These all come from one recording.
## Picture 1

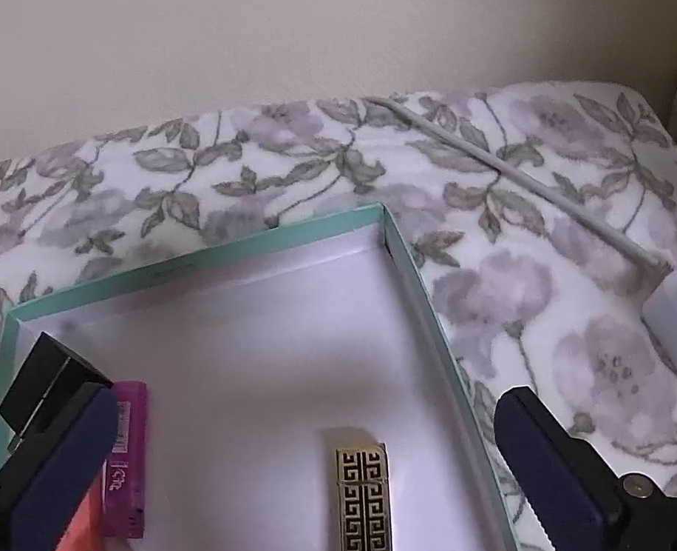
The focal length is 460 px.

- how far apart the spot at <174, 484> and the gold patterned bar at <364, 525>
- Straight line: 90 mm.
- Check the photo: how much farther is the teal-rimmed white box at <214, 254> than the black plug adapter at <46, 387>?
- About 52 mm.
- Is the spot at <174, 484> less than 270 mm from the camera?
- Yes
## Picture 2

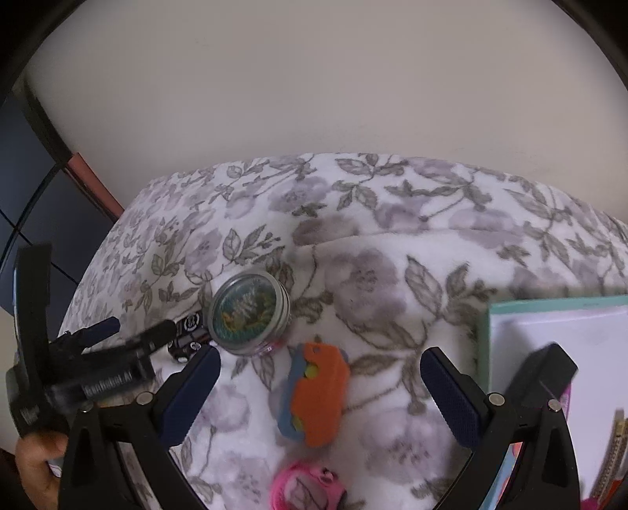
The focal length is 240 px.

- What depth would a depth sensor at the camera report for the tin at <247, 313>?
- It's roughly 177 mm from the lens.
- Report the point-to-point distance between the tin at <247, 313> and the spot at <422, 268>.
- Just about 141 mm.
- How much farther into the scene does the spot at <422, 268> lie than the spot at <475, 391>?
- The spot at <422, 268> is 115 mm farther back.
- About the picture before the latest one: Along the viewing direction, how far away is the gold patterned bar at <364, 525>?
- That's 158 mm.
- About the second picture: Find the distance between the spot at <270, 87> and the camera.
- About 259 mm.
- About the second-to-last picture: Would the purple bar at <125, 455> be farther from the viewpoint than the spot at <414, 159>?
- No
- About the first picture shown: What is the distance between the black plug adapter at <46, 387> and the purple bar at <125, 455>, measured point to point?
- Best guess: 50 mm.
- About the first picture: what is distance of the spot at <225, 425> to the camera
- The depth is 201 mm.
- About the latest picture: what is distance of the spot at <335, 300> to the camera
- Depth: 192 mm.
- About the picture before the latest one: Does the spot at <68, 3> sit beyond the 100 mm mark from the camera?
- Yes
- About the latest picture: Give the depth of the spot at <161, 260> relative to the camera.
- The spot at <161, 260> sits about 304 mm away.
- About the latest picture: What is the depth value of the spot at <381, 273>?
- I'd estimate 190 mm.
